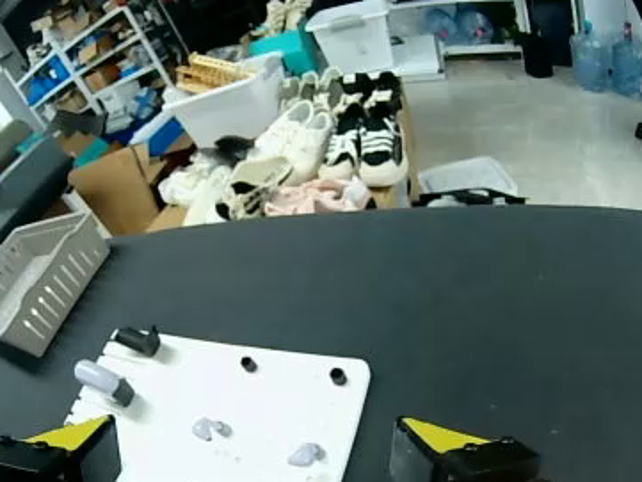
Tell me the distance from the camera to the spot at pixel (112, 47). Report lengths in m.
3.0 m or so.
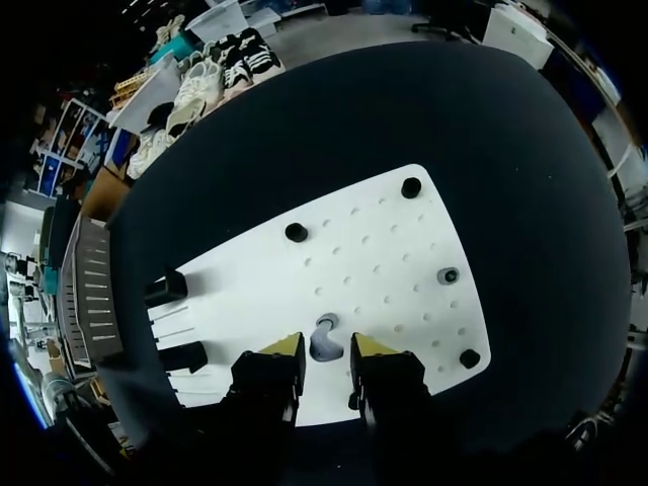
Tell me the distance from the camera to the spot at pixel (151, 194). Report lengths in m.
0.2 m or so.
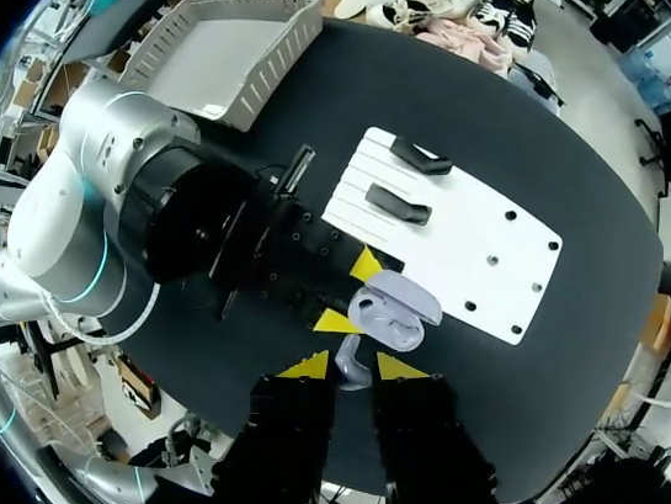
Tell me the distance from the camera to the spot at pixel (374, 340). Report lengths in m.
0.3 m or so.
